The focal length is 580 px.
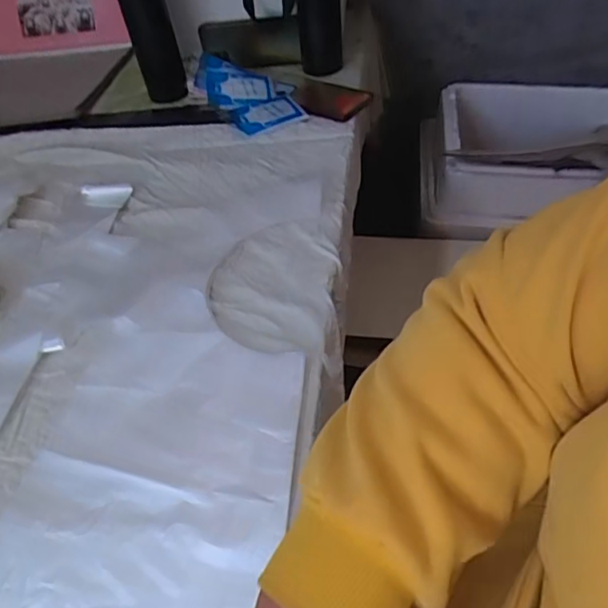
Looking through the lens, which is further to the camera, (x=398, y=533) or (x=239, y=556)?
(x=239, y=556)

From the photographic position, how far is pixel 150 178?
27.85 inches

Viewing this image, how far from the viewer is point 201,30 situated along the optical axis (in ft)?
2.785

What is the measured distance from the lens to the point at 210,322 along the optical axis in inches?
20.62

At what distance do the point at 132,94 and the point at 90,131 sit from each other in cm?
13.2

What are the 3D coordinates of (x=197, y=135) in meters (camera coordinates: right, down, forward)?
(-0.140, -0.221, 0.761)

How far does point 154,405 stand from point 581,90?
0.908 meters

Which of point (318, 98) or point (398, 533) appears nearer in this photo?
point (398, 533)

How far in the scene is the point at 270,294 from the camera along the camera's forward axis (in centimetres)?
55.2

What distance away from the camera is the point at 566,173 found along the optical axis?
86.6 cm

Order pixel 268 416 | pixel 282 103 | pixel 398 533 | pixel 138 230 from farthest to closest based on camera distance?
pixel 282 103, pixel 138 230, pixel 268 416, pixel 398 533

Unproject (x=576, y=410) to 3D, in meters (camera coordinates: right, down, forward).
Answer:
(0.136, 0.053, 0.289)

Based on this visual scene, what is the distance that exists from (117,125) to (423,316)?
60.8 cm

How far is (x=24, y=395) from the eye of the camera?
0.503 metres

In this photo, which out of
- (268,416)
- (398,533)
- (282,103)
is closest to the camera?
(398,533)

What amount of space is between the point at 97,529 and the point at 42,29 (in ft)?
3.017

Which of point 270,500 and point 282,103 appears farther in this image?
point 282,103

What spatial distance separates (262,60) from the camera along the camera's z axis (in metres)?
0.888

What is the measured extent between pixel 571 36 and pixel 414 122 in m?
0.306

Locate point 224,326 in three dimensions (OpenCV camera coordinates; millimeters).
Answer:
(-73, 20, 534)

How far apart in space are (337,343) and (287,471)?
13.4cm

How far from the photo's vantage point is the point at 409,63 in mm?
1014

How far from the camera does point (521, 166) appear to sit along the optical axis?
86.8 cm
